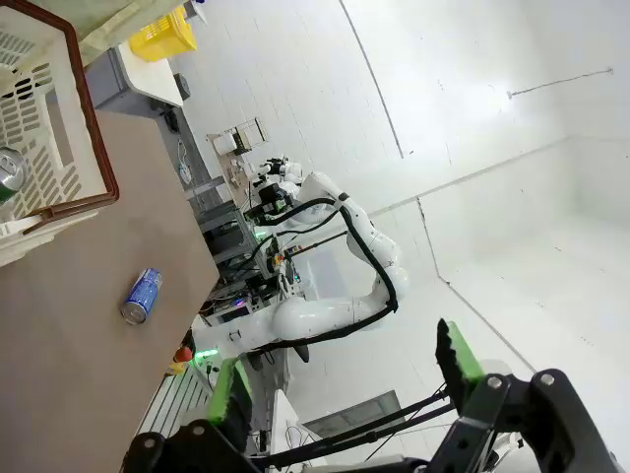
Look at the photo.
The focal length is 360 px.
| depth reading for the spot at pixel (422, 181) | 433 centimeters. |
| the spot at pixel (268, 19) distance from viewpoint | 371 centimeters. |
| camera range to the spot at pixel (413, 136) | 415 centimeters. |
